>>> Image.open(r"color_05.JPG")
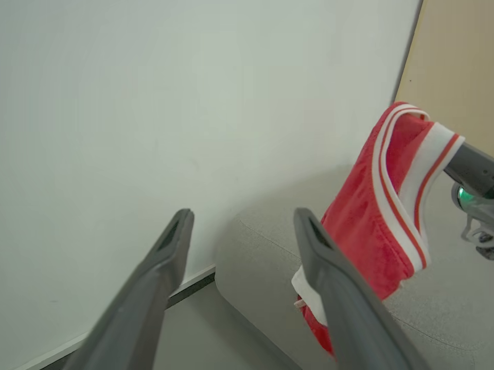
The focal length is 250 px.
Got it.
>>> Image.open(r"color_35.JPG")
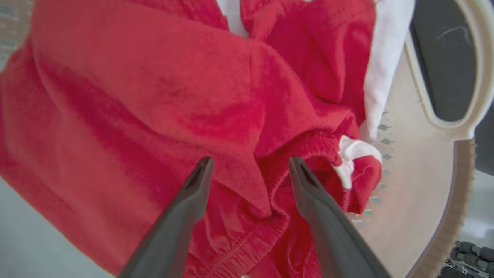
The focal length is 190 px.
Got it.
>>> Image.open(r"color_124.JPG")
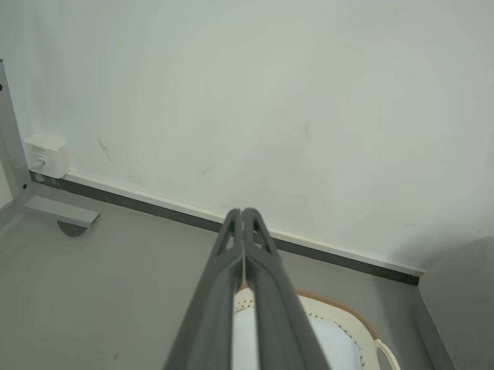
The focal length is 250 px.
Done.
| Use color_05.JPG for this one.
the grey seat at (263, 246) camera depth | 22 inches |
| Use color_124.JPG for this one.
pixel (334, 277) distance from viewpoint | 30 inches |
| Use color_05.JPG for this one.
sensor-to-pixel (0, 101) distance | 13 inches |
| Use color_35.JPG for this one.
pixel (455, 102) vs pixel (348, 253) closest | pixel (348, 253) |
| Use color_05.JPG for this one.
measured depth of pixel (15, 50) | 13 inches |
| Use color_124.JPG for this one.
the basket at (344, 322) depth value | 19 inches |
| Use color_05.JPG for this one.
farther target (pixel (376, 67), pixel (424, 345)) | pixel (376, 67) |
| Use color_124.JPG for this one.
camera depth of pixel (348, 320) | 19 inches |
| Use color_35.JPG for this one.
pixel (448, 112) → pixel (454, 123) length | 1 inch |
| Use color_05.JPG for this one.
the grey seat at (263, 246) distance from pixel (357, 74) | 36 inches |
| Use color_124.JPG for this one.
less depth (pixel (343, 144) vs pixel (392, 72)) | pixel (392, 72) |
